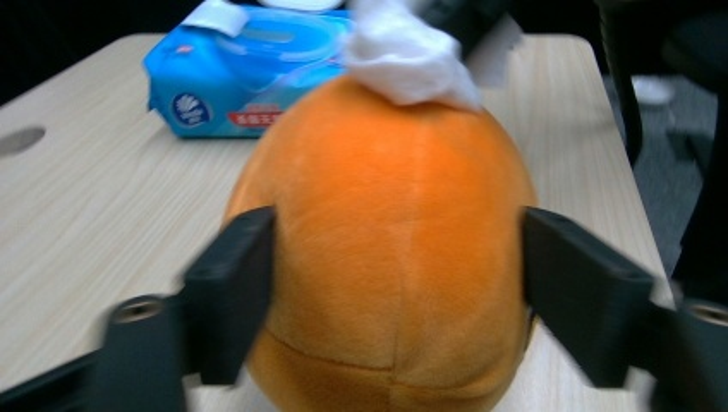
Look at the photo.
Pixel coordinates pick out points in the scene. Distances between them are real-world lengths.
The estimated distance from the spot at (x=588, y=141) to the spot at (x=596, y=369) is two hundred forty-six millimetres.
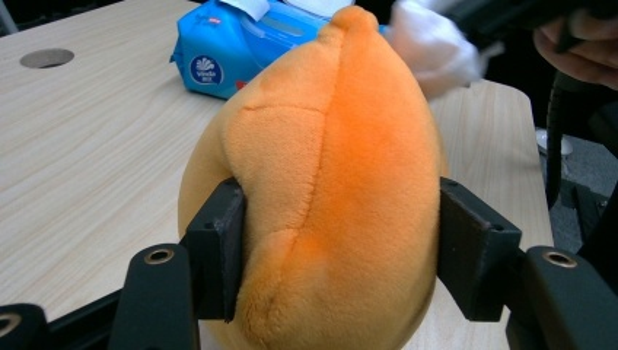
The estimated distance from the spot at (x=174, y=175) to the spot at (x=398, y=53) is one hundred ninety-two millimetres.
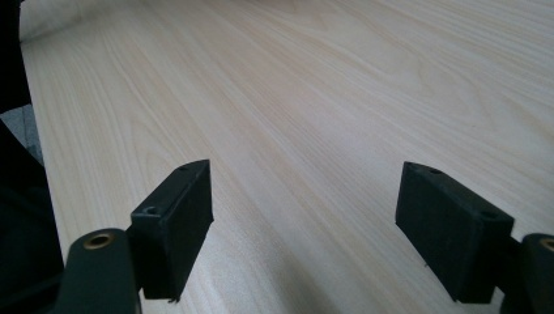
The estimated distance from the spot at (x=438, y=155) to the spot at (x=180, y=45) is two hundred thirty millimetres.
